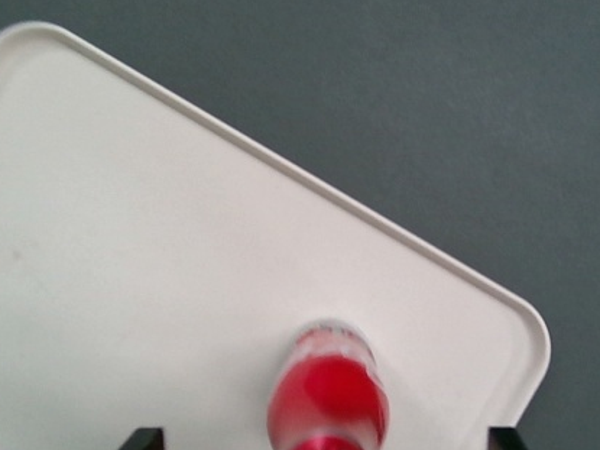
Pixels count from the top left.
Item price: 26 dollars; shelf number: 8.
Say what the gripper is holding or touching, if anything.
Nothing that can be seen

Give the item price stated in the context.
26 dollars

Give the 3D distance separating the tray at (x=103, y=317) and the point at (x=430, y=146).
8.7 inches

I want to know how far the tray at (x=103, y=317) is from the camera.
13.3 inches

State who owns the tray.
Can't tell from the photo

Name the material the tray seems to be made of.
Plastic, it seems

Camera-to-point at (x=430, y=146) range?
13.3 inches

